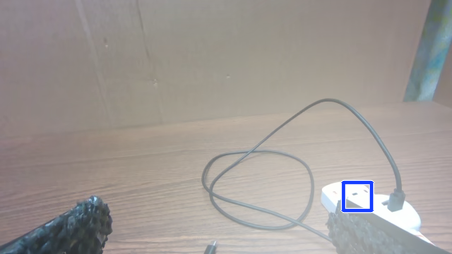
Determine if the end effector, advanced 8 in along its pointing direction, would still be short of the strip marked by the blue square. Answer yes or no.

No.

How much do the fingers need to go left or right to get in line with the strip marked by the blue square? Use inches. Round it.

Right 7 in.

